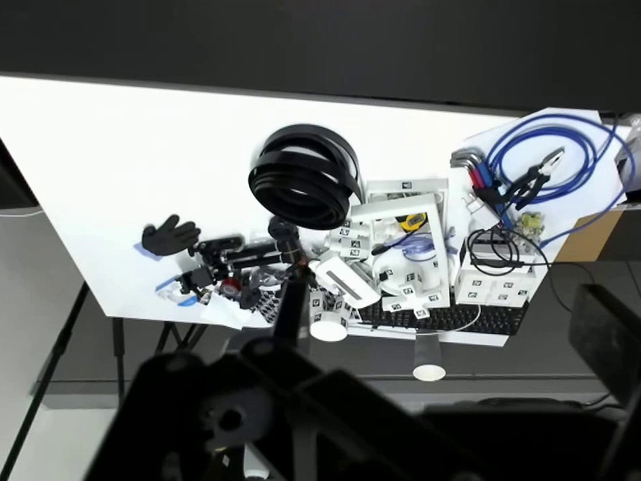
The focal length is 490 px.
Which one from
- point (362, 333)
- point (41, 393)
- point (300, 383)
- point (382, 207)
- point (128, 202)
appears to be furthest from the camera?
point (41, 393)

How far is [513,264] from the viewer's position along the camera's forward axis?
108.1 cm

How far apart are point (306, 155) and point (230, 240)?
0.381 m

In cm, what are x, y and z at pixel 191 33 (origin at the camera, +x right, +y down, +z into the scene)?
(-20.1, -32.4, 78.4)

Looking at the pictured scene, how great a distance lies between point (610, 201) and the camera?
3.230ft

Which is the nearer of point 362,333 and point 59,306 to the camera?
point 362,333

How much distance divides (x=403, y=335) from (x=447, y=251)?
1.358 ft

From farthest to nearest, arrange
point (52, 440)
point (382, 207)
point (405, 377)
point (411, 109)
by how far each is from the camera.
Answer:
point (52, 440) → point (405, 377) → point (382, 207) → point (411, 109)

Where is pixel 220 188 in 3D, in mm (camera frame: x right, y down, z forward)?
(-214, -111, 1069)

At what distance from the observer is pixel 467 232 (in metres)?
1.085

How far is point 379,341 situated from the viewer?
1556 millimetres

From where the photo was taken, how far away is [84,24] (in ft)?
2.602

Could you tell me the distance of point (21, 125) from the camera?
99.5 centimetres

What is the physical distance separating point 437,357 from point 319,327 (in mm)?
343

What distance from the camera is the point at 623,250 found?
143.2cm

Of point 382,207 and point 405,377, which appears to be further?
point 405,377

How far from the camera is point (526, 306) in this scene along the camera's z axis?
1239 mm

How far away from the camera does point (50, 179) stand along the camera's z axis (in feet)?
3.610

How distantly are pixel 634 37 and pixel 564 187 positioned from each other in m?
0.323

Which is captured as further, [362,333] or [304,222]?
[362,333]

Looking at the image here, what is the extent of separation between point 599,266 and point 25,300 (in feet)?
7.221

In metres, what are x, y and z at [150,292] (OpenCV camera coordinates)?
(-0.474, 0.145, 1.407)

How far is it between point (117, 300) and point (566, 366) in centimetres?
147.4
